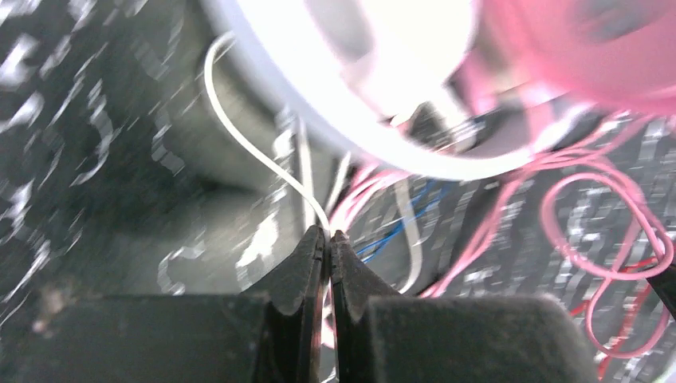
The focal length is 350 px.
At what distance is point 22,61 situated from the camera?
0.408ft

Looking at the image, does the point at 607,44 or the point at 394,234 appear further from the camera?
the point at 394,234

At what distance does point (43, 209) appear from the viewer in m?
0.14

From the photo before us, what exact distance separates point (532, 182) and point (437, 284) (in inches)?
4.26

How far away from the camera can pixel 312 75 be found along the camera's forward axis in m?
0.10

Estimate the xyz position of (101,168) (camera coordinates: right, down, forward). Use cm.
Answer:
(-9.8, -1.1, 14.5)

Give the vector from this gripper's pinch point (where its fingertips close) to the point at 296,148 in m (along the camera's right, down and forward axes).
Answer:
(-0.016, -0.042, 0.028)

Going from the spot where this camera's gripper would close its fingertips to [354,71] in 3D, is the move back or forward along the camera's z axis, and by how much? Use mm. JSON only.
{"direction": "back", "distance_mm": 39}

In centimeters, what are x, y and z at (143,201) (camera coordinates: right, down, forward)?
(-8.5, 0.3, 15.5)

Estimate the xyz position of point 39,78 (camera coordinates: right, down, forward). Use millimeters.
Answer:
(-110, -44, 128)

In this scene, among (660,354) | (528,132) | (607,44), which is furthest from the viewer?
(660,354)

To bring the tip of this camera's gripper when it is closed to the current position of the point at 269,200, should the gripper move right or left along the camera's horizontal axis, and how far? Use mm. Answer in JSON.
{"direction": "left", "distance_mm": 30}

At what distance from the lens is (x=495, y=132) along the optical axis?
16.8 cm

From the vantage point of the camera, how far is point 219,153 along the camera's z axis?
0.16m

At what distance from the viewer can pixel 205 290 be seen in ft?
0.59

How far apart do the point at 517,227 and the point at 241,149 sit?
225 mm

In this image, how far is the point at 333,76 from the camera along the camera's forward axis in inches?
3.93

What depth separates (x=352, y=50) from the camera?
0.11 metres

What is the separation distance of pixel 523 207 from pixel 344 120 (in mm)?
219

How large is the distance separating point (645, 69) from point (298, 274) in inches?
4.35

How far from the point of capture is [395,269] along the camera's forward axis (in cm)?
23.2

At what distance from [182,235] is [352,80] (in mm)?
112

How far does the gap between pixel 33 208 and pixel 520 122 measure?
0.21 m

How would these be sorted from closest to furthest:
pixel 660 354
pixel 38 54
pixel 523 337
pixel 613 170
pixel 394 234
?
pixel 523 337 < pixel 38 54 < pixel 394 234 < pixel 613 170 < pixel 660 354

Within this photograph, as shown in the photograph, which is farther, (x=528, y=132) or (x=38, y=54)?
(x=528, y=132)

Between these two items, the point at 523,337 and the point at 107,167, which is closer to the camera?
the point at 523,337

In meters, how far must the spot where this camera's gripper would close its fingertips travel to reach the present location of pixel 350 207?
0.05
